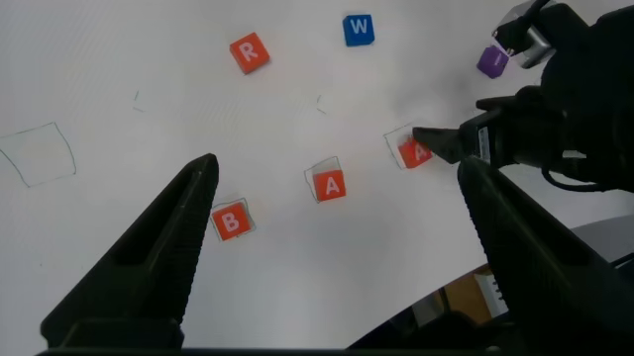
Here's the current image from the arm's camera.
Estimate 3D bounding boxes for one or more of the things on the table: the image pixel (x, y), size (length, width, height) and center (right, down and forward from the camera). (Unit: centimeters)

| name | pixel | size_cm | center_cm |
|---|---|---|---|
| blue letter block | [358, 29] | [3.3, 3.0, 1.7] | [4.5, -16.5, 36.1] |

